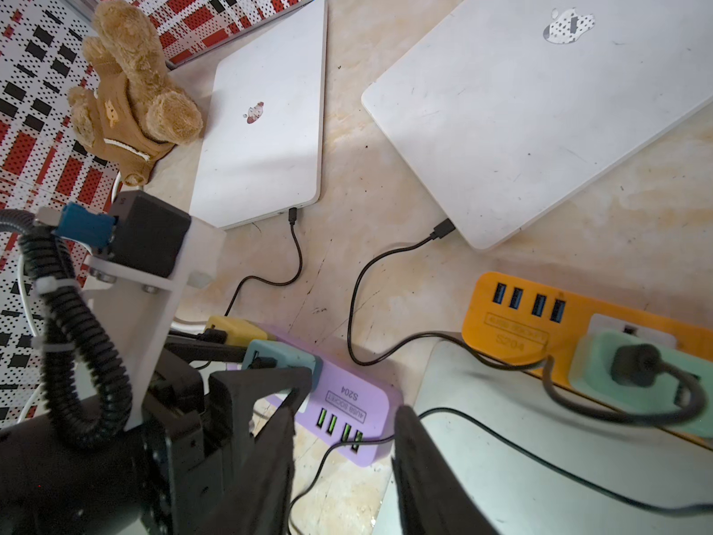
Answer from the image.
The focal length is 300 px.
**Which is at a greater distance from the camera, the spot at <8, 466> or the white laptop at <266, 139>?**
the white laptop at <266, 139>

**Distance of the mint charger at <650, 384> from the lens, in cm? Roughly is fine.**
12 centimeters

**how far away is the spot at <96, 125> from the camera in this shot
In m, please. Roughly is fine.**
0.46 meters

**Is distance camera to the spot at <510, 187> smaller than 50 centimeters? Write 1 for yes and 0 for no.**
1

